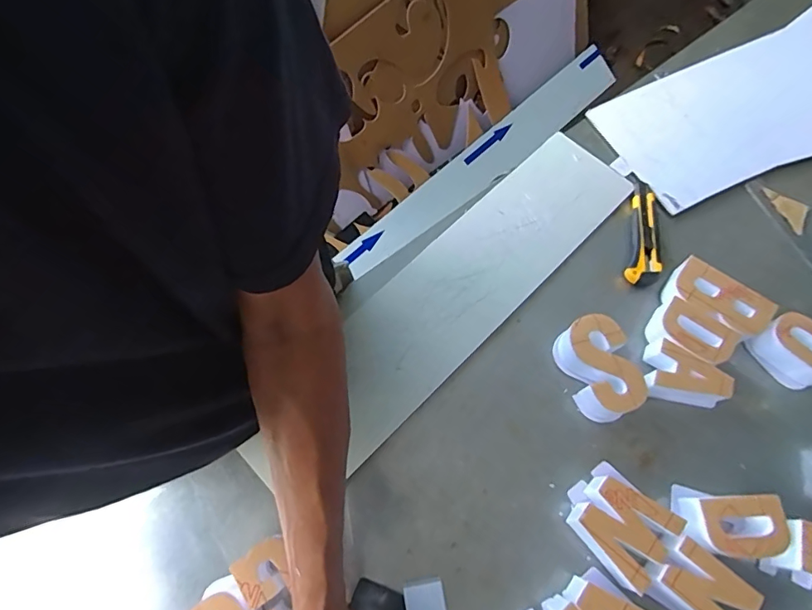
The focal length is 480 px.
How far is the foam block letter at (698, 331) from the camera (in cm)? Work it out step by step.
Opposite edges: (651, 315), (735, 349)
Real size across the line of sight: about 10.7 cm
Apparent size = sqrt((735 - 651)^2 + (349 - 315)^2) = 91 px
Depth = focal length * real size / apparent size = 480 * 10.7 / 91 = 56.4 cm
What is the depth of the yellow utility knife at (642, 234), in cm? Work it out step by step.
Opposite edges: (648, 186), (639, 287)
Real size across the line of sight: about 13.2 cm
Apparent size = sqrt((648 - 639)^2 + (287 - 186)^2) = 101 px
Depth = focal length * real size / apparent size = 480 * 13.2 / 101 = 62.7 cm
